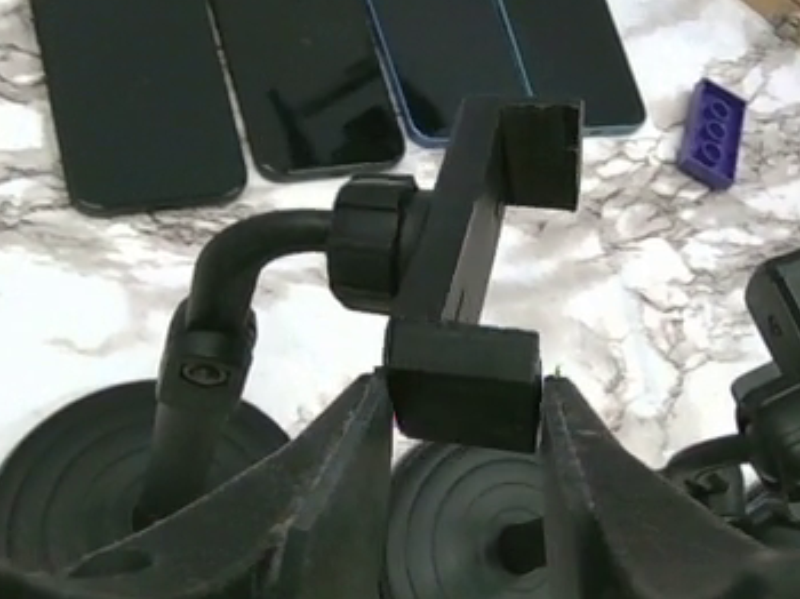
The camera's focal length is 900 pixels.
**Relative to the gripper, is the black round-based phone stand at (58, 504) on the right or the left in this photo?
a: right b: left**
b

**Say the robot moves its gripper 20 mm forward in the direction it's pointing. Would the fingertips end up past where they'd be level with the black round-based phone stand at (58, 504)?
a: No b: Yes**
a

